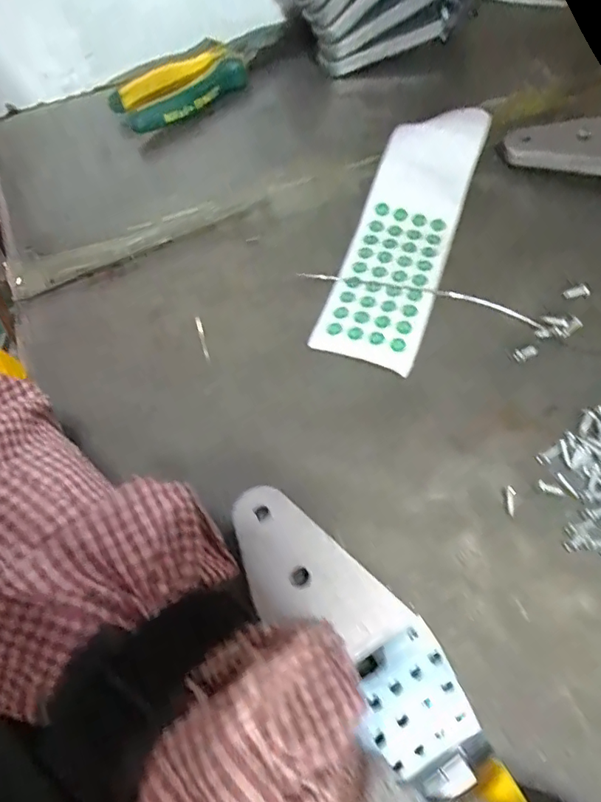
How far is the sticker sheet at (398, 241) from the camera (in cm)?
32.7
